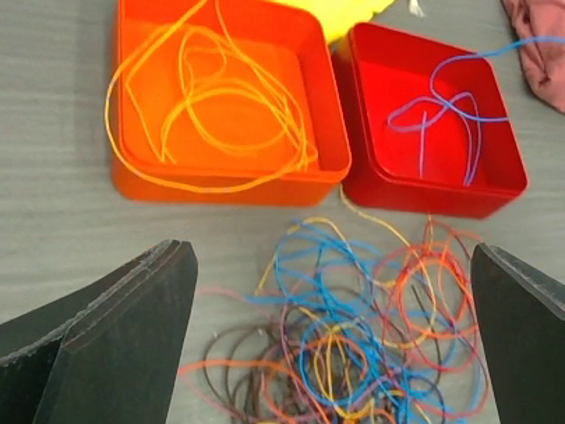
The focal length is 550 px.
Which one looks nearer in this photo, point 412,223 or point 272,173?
point 272,173

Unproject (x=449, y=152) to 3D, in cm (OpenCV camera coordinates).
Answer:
(18.5, -6.5, 58.7)

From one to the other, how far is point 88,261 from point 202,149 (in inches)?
5.16

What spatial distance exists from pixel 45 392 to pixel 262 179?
1.105ft

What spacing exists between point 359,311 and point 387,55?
28.8cm

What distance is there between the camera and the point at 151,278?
0.120 m

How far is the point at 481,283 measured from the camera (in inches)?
5.28

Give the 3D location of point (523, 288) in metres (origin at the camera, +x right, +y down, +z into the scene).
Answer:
(0.048, 0.015, 0.104)

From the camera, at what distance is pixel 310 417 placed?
39.3 centimetres

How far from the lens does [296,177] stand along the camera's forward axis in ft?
1.423

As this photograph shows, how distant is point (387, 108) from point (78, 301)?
516mm

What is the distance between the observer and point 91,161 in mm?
435

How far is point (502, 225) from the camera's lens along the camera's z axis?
1.880 feet

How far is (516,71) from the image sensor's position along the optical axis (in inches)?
27.91

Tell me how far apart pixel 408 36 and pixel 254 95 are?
180 mm

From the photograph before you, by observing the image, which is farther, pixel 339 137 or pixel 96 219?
pixel 339 137

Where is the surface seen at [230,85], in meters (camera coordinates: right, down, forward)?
(-0.047, -0.117, 0.512)

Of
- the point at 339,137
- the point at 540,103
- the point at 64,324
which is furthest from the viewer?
the point at 540,103

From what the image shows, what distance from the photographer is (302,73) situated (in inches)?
21.71

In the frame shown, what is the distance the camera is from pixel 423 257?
51.1 cm

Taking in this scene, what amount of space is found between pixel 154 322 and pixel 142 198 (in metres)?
0.321

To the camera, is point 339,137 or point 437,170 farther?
point 437,170

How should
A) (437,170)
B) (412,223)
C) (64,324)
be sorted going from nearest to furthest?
(64,324)
(412,223)
(437,170)
